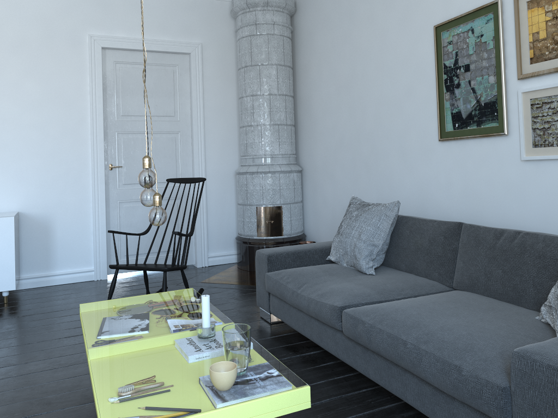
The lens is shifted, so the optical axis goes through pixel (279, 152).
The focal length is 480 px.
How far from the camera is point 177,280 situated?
4.67m

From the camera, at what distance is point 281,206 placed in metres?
4.93

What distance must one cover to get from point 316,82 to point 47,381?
348 cm

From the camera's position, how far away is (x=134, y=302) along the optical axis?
8427 mm

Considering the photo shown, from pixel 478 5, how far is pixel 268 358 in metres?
9.21

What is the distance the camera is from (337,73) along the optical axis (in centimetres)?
456

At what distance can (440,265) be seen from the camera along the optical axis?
279 centimetres

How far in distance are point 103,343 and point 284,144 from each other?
17.7 ft

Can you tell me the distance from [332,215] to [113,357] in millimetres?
5682

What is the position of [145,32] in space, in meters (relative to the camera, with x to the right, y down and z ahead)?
(-1.42, -1.27, 5.10)

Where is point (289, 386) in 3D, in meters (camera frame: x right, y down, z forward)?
(0.22, 4.95, 10.12)

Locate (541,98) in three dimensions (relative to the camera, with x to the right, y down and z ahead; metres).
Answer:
(1.45, -0.29, 2.66)

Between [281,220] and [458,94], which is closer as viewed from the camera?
[458,94]

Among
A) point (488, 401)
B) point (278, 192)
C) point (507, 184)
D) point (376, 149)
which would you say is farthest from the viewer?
point (278, 192)

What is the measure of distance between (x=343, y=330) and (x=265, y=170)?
105 inches

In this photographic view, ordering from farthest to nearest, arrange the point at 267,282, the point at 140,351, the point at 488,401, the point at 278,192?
the point at 140,351 > the point at 278,192 > the point at 267,282 > the point at 488,401

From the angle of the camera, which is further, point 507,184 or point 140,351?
point 140,351

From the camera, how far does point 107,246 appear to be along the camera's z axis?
4905 mm

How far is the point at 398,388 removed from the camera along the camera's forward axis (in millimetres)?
2026

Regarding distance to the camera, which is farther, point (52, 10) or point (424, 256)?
point (52, 10)

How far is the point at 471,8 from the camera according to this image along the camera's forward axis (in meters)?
3.09

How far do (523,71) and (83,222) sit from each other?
13.4 ft

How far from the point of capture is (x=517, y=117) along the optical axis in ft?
9.19
